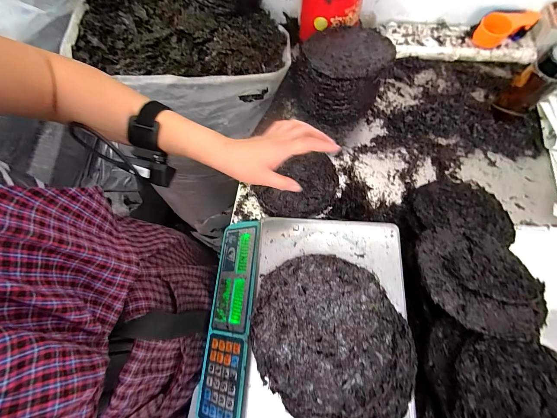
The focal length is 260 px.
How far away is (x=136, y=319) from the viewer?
0.294 m

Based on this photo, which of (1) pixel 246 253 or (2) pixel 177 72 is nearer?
(1) pixel 246 253

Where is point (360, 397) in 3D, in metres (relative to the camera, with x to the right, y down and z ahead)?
(0.104, 0.239, 0.327)

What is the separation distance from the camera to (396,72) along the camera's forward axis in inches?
30.05

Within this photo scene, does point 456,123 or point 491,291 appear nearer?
point 491,291

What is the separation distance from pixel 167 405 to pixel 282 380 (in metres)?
0.192

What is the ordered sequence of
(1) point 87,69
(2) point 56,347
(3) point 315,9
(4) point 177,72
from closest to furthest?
(2) point 56,347, (1) point 87,69, (4) point 177,72, (3) point 315,9

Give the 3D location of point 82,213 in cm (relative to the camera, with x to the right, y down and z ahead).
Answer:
(-18.1, 0.4, 23.7)

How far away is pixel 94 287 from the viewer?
0.785ft

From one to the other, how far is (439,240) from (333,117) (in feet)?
1.257

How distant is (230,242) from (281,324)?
0.634 feet

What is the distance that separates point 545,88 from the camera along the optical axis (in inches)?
22.81

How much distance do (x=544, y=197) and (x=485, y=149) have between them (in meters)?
0.172

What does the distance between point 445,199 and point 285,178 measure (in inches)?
17.73

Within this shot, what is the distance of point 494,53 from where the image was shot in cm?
74.8

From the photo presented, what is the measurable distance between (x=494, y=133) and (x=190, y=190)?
90.7 cm

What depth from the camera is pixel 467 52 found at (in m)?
0.750

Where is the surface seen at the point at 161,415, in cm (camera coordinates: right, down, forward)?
(-17.0, 30.0, 37.5)

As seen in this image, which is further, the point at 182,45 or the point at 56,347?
the point at 182,45

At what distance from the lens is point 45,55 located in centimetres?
27.1

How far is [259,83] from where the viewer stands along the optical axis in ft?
2.032

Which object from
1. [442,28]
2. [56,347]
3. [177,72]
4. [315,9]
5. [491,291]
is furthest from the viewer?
[442,28]

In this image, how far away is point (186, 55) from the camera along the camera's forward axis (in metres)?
0.597
